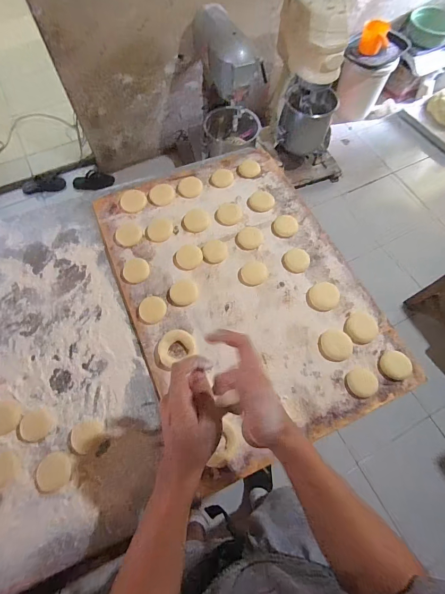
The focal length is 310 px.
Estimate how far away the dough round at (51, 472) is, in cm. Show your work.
Opposite edges: (53, 452), (53, 492)
Actual size ≈ 6.1 cm
Apparent size = 492 - 452 = 40 px
Depth = focal length × actual size / apparent size = 310 × 6.1 / 40 = 47.3 cm
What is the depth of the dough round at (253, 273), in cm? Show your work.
Opposite edges: (238, 274), (268, 274)
Actual size ≈ 5.7 cm
Apparent size = 268 - 238 = 30 px
Depth = focal length × actual size / apparent size = 310 × 5.7 / 30 = 58.9 cm
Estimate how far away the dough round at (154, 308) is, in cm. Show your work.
Opposite edges: (137, 310), (167, 310)
Actual size ≈ 5.4 cm
Apparent size = 167 - 137 = 30 px
Depth = focal length × actual size / apparent size = 310 × 5.4 / 30 = 55.8 cm
